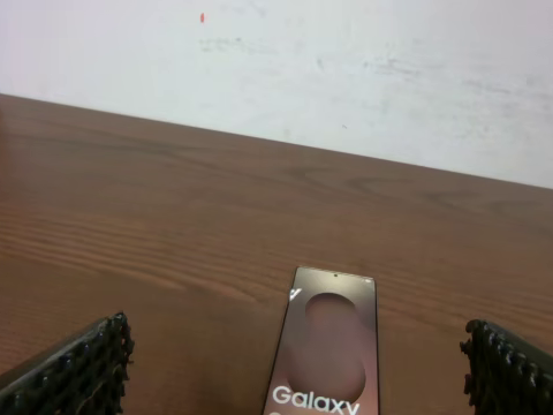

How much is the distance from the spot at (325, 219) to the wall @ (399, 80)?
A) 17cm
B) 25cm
B
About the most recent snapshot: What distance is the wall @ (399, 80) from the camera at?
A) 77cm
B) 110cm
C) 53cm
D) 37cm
C
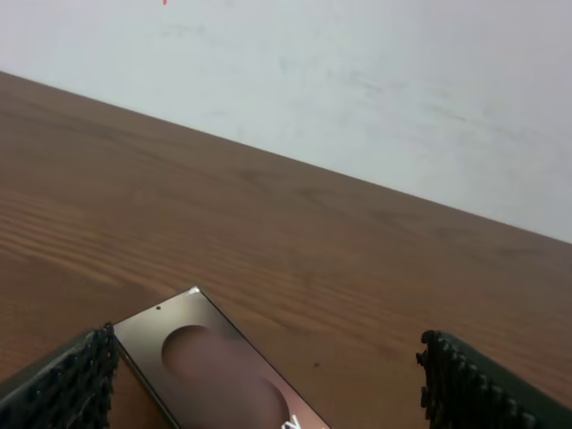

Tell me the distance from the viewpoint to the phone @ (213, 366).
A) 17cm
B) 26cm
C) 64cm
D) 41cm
B
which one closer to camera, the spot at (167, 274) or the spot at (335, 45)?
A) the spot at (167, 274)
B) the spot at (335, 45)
A
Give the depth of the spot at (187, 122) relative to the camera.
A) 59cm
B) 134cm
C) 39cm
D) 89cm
A
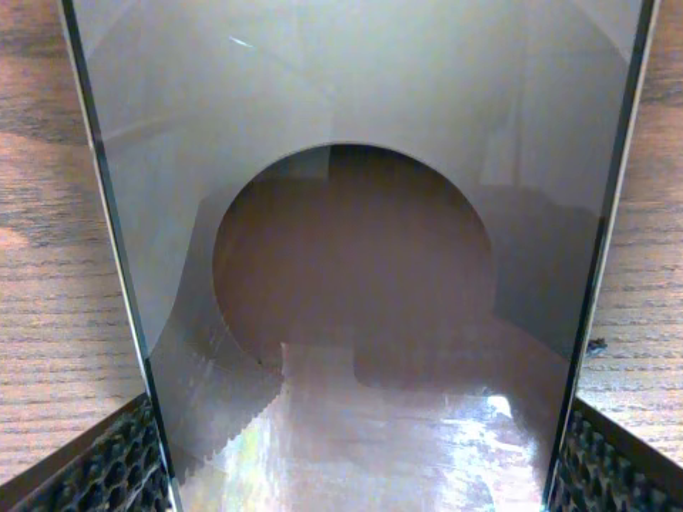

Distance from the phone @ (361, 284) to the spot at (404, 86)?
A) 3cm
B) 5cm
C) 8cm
A
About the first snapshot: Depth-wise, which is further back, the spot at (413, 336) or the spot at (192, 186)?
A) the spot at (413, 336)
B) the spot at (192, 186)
B
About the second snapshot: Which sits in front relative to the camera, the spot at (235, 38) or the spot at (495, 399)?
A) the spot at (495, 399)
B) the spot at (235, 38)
A
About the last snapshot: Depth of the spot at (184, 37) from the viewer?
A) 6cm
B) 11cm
A
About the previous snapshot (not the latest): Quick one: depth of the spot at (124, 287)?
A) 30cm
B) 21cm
A
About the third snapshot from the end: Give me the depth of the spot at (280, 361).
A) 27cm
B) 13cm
A
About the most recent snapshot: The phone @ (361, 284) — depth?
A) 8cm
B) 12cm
A
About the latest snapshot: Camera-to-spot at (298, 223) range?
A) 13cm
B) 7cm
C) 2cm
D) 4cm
B
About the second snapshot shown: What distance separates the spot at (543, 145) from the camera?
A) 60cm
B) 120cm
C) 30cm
A
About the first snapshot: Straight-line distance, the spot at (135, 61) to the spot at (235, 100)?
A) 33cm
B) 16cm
B
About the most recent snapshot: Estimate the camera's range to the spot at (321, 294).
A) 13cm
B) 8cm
B
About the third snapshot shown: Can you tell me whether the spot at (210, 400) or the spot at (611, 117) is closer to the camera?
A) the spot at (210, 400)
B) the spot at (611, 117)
B
